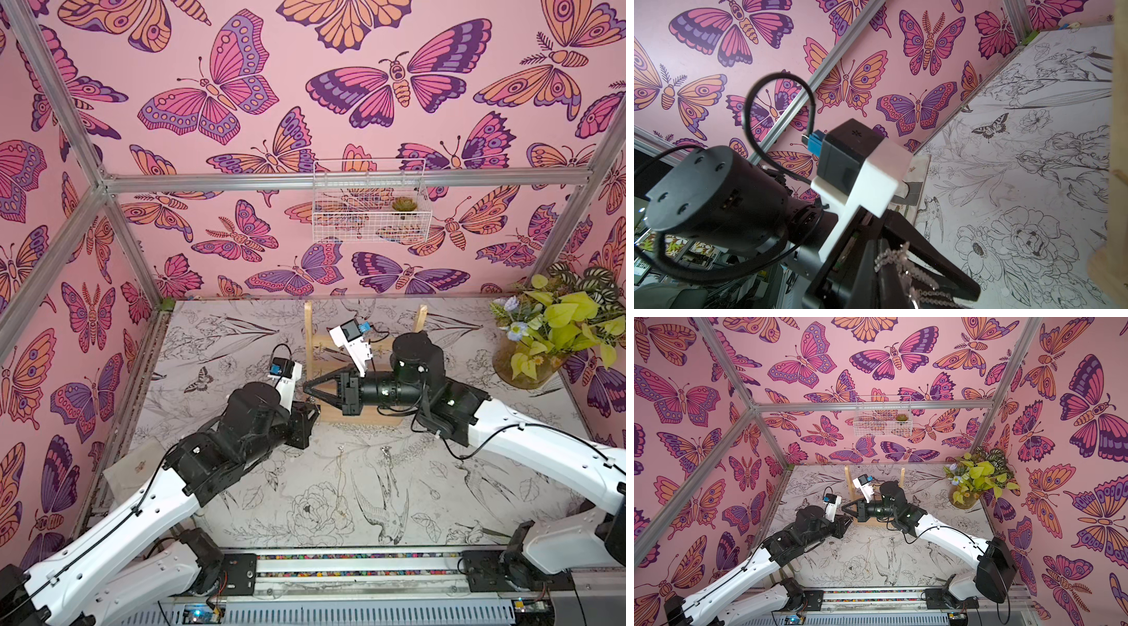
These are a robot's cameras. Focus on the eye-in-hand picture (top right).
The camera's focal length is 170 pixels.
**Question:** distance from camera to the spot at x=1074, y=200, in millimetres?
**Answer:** 278 mm

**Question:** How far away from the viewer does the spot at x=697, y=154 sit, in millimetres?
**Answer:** 126 mm

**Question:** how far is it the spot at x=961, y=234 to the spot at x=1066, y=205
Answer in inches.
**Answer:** 6.9 in

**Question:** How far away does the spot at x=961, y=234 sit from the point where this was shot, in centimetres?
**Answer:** 36.8 cm

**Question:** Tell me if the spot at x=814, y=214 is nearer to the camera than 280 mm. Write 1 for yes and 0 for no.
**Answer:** 1

